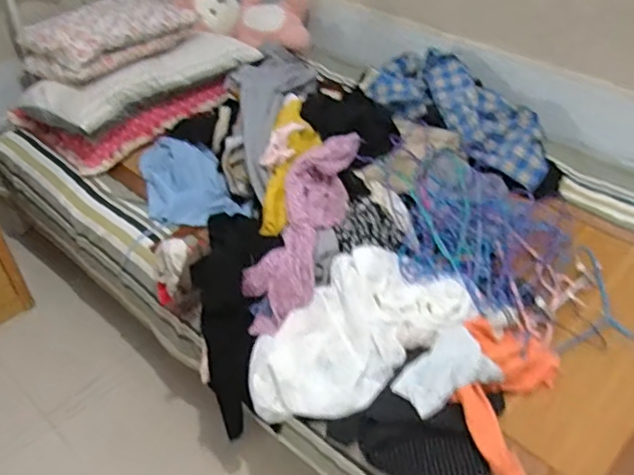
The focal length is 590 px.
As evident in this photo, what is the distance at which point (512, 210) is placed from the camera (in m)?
1.59

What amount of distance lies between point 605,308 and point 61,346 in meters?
1.56

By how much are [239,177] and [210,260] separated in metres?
0.30

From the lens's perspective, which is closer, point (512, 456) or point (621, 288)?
point (512, 456)

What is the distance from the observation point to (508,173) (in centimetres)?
168.7

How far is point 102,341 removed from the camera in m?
1.82

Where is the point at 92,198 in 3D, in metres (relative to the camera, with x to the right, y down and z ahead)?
(-0.656, -0.113, 1.695)

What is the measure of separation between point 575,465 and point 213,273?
0.85m

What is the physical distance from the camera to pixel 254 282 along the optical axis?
51.14 inches

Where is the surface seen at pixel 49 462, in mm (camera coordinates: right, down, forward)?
(-806, 679, 1743)

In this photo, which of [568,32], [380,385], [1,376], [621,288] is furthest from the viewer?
[568,32]

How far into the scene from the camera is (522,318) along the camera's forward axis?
134.0cm

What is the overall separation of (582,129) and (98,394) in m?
1.81

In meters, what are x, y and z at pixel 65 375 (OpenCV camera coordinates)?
(-0.784, 0.430, 1.806)

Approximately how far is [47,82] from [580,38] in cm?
173.6

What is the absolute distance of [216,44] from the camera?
189.2cm

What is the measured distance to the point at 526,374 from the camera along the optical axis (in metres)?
1.21

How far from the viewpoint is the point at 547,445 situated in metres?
1.15

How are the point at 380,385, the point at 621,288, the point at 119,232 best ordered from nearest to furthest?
the point at 380,385 → the point at 621,288 → the point at 119,232

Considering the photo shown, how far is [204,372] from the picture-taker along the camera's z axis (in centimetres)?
135.7

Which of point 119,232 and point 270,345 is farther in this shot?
point 119,232

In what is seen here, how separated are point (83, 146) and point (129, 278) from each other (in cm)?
45.3

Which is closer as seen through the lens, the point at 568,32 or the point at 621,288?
the point at 621,288
